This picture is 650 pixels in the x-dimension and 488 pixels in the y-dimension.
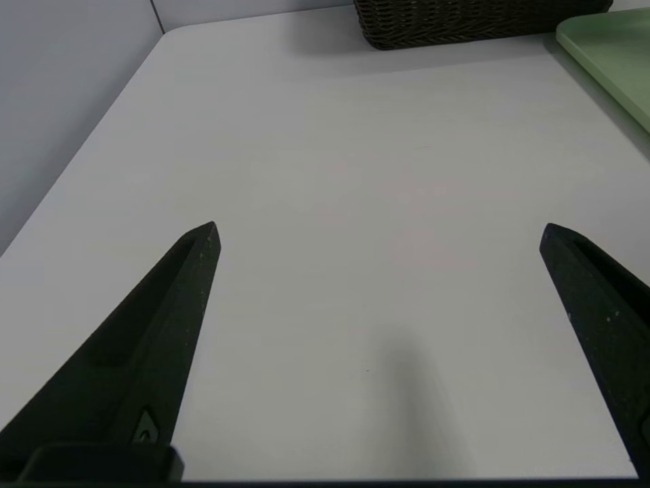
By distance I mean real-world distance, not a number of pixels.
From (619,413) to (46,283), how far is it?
0.939 ft

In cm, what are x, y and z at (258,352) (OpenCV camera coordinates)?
(-3.1, 5.1, 20.6)

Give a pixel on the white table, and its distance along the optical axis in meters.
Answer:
(388, 169), 0.293 meters

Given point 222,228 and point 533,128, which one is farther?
point 533,128

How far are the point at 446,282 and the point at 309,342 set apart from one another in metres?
0.07

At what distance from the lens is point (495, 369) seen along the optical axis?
182mm

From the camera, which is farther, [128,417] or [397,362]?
[397,362]

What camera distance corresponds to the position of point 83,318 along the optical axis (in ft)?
0.79

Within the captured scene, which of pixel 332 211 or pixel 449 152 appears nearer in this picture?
pixel 332 211

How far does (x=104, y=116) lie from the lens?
41.5 cm

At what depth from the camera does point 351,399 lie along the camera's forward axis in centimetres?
18.3

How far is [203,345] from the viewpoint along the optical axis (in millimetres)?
215

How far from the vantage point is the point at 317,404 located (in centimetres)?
18.4

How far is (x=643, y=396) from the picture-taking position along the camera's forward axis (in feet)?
0.25

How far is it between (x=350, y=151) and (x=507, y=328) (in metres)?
0.17

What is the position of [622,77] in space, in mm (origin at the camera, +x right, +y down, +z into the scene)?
(236, -132, 332)

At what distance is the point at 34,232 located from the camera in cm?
30.1

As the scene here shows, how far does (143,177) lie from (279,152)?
0.10 metres
